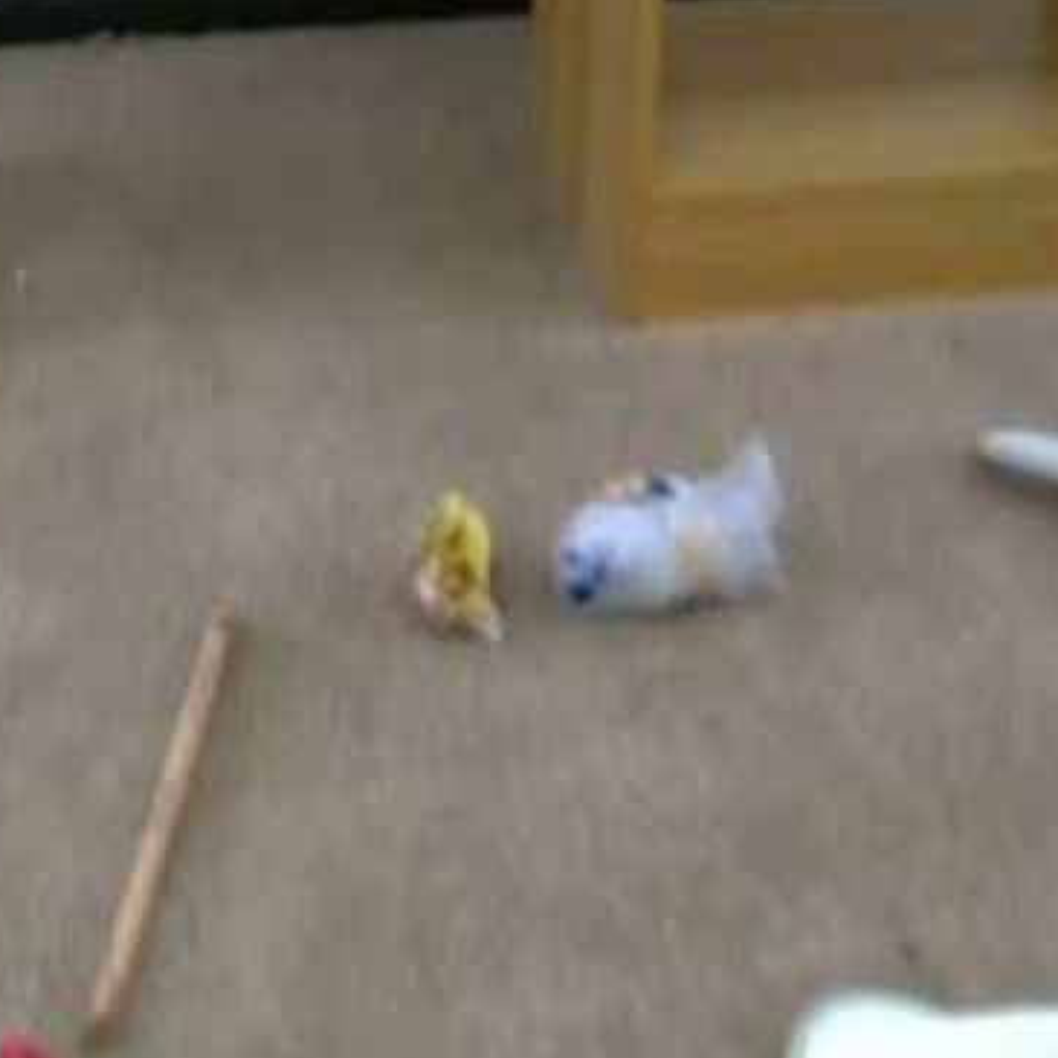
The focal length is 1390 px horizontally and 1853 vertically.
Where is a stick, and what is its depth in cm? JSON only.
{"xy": [221, 624], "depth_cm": 85.7}
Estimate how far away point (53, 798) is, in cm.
77.3
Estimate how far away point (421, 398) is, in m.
1.074
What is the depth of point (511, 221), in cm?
128.9
